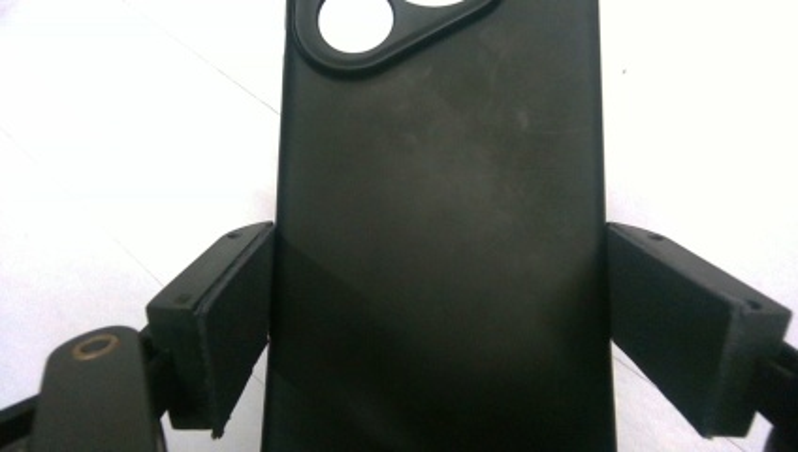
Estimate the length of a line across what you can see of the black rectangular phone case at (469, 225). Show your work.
Physical span ~ 6.5 cm
Opposite edges: (277, 225), (603, 225)
Span in pixels = 603 - 277 = 326 px
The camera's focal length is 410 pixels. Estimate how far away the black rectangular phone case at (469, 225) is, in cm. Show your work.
Depth = focal length * physical span / span in pixels = 410 * 6.5 / 326 = 8.2 cm
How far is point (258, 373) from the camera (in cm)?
15.8
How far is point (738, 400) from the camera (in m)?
0.064
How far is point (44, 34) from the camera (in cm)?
22.6
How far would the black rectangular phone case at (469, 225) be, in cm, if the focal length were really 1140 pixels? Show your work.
Depth = focal length * physical span / span in pixels = 1140 * 6.5 / 326 = 22.7 cm
